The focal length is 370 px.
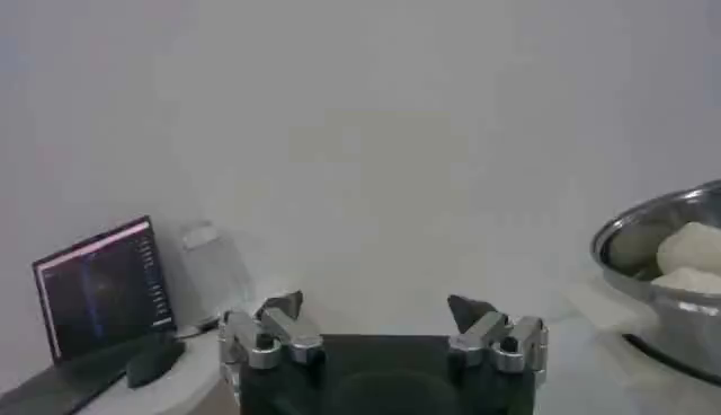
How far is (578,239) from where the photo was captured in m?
0.657

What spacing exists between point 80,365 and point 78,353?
12.3 centimetres

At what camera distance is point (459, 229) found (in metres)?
0.701

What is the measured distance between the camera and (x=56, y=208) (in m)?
0.894

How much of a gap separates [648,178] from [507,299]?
1.016ft

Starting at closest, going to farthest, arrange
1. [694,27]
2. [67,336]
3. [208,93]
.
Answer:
[694,27]
[208,93]
[67,336]

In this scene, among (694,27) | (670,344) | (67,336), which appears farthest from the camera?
(67,336)

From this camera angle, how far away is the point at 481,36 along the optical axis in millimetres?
632

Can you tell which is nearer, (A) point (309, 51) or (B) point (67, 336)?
(A) point (309, 51)

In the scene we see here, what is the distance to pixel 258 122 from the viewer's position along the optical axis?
75.5 centimetres

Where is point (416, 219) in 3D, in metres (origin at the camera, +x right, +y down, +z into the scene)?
(0.112, 0.022, 0.716)

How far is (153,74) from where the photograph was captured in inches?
31.09

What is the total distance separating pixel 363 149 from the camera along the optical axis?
2.351ft

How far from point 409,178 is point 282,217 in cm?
27.5

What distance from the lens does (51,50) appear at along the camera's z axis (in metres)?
0.834

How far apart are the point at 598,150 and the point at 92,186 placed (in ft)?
3.461

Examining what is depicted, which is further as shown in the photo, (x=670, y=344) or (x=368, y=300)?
(x=368, y=300)

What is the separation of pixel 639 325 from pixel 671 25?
0.513 metres

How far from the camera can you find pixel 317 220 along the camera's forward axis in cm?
76.0

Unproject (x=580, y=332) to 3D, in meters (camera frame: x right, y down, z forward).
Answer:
(0.375, 0.209, 0.621)

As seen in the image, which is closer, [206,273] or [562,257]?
[562,257]

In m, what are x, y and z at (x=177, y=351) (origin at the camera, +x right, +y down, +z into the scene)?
(-0.309, 0.245, 0.633)

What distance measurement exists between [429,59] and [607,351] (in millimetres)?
517
